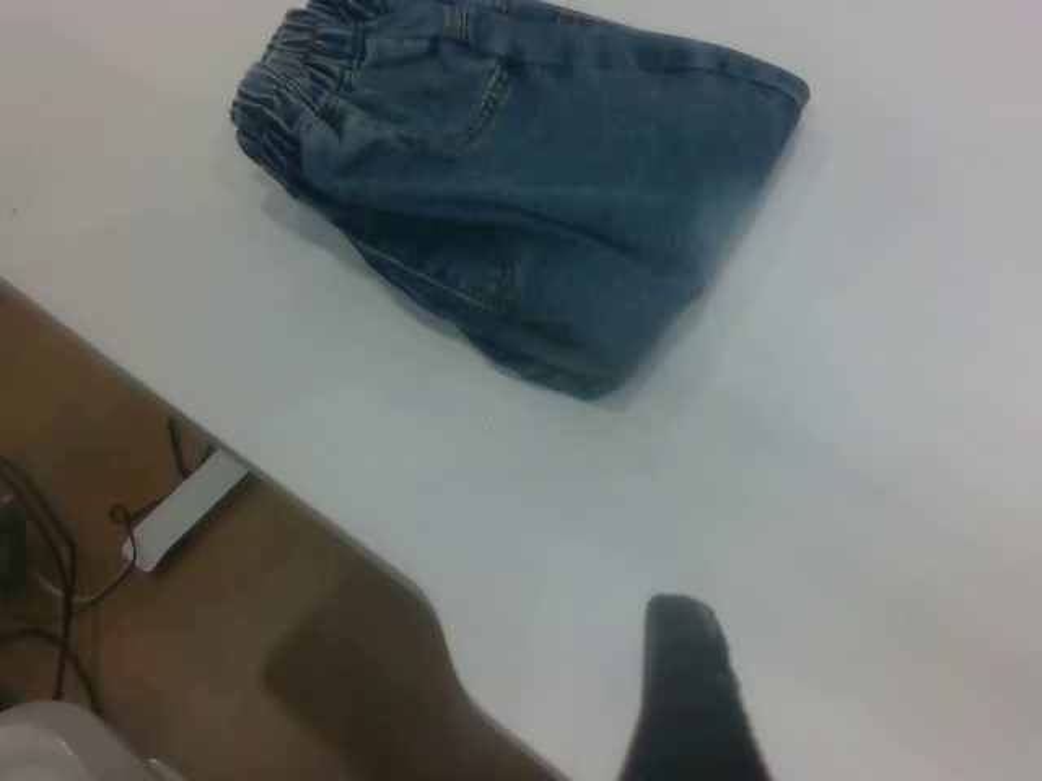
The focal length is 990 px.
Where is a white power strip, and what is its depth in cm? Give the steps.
Location: (183, 506)
Edges: (169, 495), (196, 523)
Span in pixels = √((196 − 169)² + (523 − 495)²) = 39 px
Physical span ≈ 5.9 cm
Distance = focal length × physical span ÷ span in pixels = 990 × 5.9 ÷ 39 = 149.8 cm
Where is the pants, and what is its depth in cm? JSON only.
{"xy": [539, 178], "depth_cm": 46.9}
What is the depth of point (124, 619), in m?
1.419
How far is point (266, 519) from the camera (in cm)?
147.8
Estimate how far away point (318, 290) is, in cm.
51.8
